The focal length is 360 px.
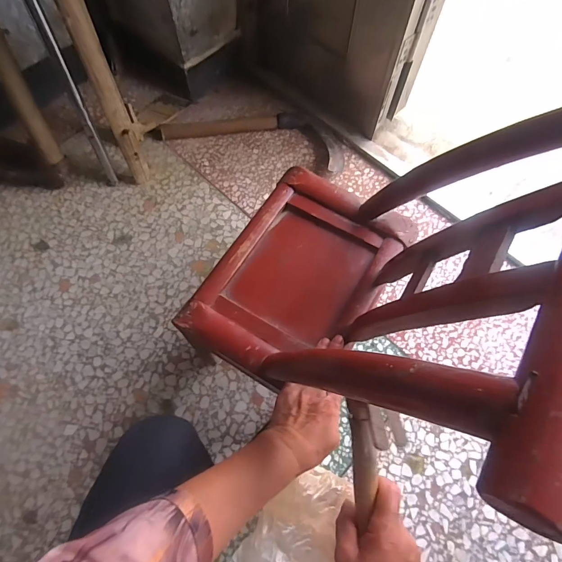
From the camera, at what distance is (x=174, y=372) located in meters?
0.71

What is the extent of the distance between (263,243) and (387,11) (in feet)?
1.85

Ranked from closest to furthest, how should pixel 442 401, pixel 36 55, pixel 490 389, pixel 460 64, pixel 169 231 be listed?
pixel 490 389
pixel 442 401
pixel 169 231
pixel 36 55
pixel 460 64

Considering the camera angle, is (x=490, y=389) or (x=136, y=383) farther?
(x=136, y=383)

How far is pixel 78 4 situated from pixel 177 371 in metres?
0.71

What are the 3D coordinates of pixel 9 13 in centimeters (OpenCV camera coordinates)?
(-67.5, -66.4, 88.3)

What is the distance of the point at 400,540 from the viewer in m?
0.33

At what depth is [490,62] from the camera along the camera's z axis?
110.6 cm

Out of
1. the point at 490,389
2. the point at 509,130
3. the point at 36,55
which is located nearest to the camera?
the point at 490,389

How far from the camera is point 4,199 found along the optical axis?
0.90 meters

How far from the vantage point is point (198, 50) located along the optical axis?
0.94m

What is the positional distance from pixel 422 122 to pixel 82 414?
3.592 ft

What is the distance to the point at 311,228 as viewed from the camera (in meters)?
0.58

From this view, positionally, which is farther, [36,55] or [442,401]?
[36,55]

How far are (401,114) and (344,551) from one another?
41.92 inches

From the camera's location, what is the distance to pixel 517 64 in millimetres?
1046

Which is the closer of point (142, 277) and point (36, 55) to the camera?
point (142, 277)

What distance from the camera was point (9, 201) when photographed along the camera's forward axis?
0.90 metres

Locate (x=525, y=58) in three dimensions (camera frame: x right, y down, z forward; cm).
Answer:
(73.3, -66.7, 106.6)

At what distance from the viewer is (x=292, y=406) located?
17.00 inches

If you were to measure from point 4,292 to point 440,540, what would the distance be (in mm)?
993

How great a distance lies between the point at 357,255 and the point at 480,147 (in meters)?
0.23

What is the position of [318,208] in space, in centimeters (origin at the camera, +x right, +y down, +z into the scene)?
(6.4, -12.2, 60.2)
